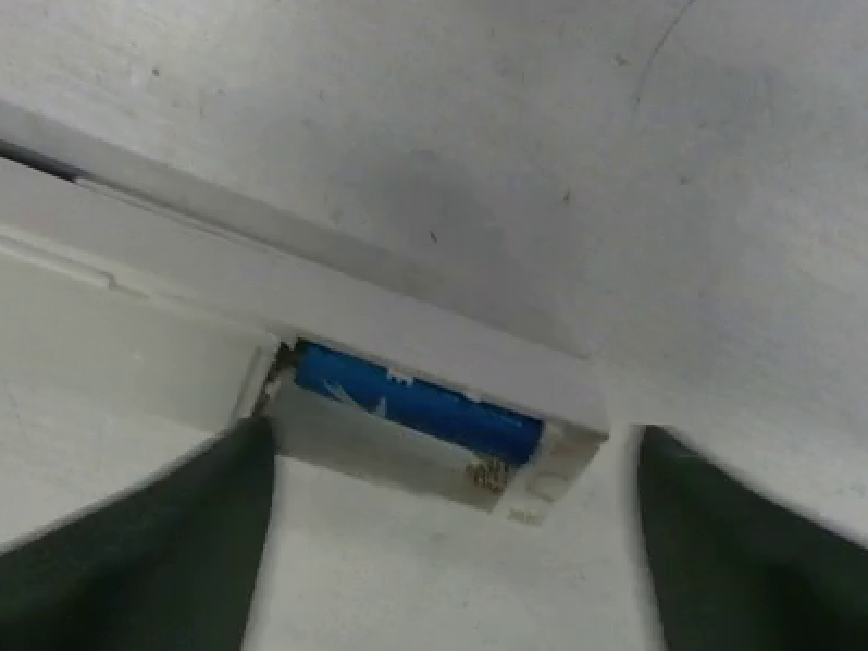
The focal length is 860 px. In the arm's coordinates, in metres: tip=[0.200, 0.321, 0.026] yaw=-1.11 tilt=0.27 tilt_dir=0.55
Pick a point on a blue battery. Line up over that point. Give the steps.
Blue battery: pixel (488, 430)
Spot straight below the gripper: (451, 434)
Error right in the picture ≈ 0.007 m
Error up in the picture ≈ 0.002 m
Picture right, in the arm's axes = (cos(yaw), sin(yaw)) = (cos(-1.11), sin(-1.11)) = (0.445, -0.896)
Picture up, in the arm's axes = (-sin(yaw), cos(yaw)) = (0.896, 0.445)
Move = error right × picture right + error up × picture up = 0.007 × (0.445, -0.896) + 0.002 × (0.896, 0.445) = (0.005, -0.005) m
New position = tip + move = (0.200, 0.321) + (0.005, -0.005) = (0.205, 0.316) m
Distance to move = √(0.005² + (-0.005)²) = 0.007 m
Already lined up (within 0.02 m)? 0.007 < 0.02, so yes
